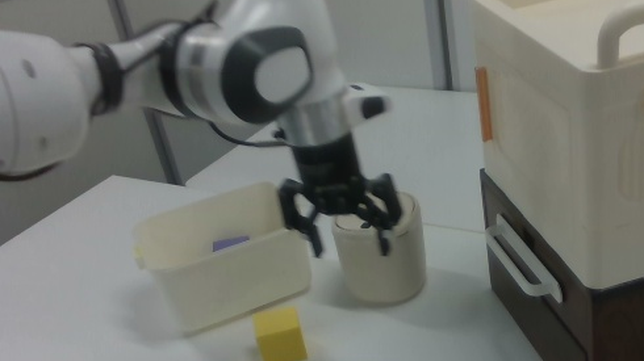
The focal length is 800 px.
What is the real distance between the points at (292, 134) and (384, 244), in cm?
18.3
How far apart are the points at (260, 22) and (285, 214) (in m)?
0.268
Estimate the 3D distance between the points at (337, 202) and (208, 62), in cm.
24.9
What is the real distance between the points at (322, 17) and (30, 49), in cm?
31.5
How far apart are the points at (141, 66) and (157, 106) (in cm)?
4.6
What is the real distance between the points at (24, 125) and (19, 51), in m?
0.055
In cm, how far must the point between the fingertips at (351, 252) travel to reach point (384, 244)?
5.1
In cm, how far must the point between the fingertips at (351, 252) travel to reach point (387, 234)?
6.3
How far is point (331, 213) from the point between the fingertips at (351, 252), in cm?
6.6
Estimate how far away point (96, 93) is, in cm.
75.0
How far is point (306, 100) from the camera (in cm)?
84.9
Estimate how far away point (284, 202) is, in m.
0.968
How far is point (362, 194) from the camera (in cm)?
93.9
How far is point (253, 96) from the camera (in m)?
0.762
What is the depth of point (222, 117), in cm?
79.1
